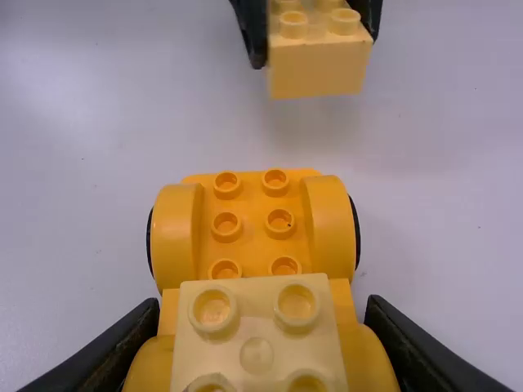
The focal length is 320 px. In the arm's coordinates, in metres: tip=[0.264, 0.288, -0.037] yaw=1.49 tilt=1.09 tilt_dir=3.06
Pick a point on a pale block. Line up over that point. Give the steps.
Pale block: at (257, 327)
Spot straight below the gripper: (264, 317)
Error right in the image ≈ -0.001 m
Error up in the image ≈ -0.011 m
Image right, in the arm's axes = (cos(yaw), sin(yaw)) = (cos(1.49), sin(1.49)) = (0.081, 0.997)
Image up, in the arm's axes = (-sin(yaw), cos(yaw)) = (-0.997, 0.081)
Move = error right * image right + error up * image up = -0.001 * (0.081, 0.997) + (-0.011) * (-0.997, 0.081) = (0.011, -0.002) m
New position = tip + move = (0.264, 0.288) + (0.011, -0.002) = (0.275, 0.286) m
Length of the move = sqrt(0.011^2 + (-0.002)^2) = 0.011 m
Lined up to begin with (within 0.02 m)? 0.011 < 0.02, so yes
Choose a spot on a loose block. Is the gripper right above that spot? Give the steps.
Loose block: at (318, 69)
Spot straight below the gripper: (264, 317)
Error right in the image ≈ 0.018 m
Error up in the image ≈ 0.065 m
Image right, in the arm's axes = (cos(yaw), sin(yaw)) = (cos(1.49), sin(1.49)) = (0.081, 0.997)
Image up, in the arm's axes = (-sin(yaw), cos(yaw)) = (-0.997, 0.081)
Move = error right * image right + error up * image up = 0.018 * (0.081, 0.997) + 0.065 * (-0.997, 0.081) = (-0.063, 0.023) m
New position = tip + move = (0.264, 0.288) + (-0.063, 0.023) = (0.201, 0.311) m
Length of the move = sqrt((-0.063)^2 + 0.023^2) = 0.067 m
Lined up (within 0.02 m)? 0.067 >= 0.02, so no
